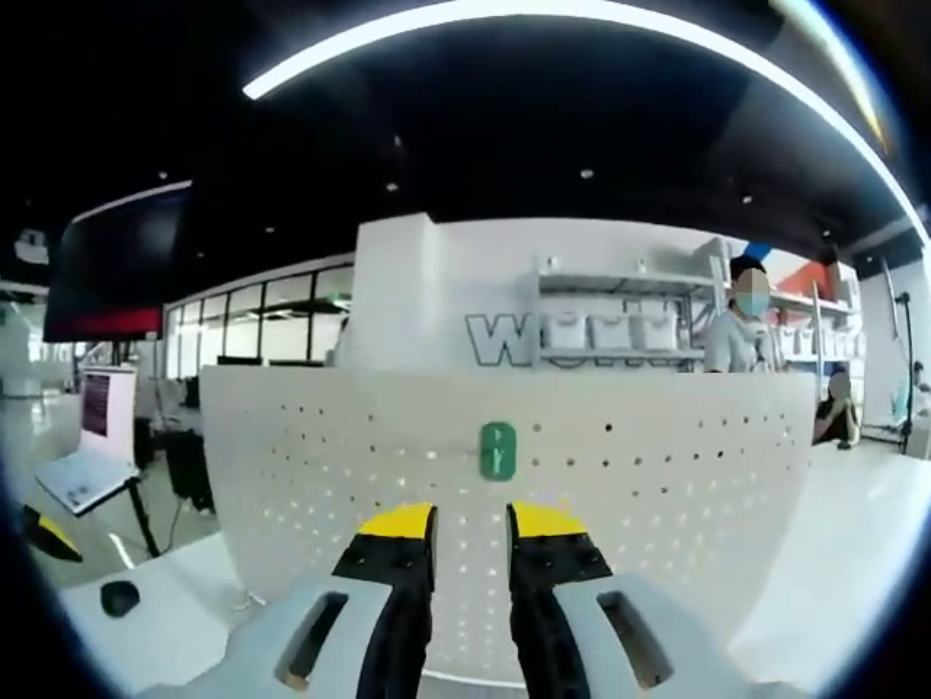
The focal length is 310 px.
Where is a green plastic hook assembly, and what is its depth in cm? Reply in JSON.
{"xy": [498, 450], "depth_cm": 21.4}
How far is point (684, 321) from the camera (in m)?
2.344
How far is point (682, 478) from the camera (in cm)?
18.5
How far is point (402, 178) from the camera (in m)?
2.205
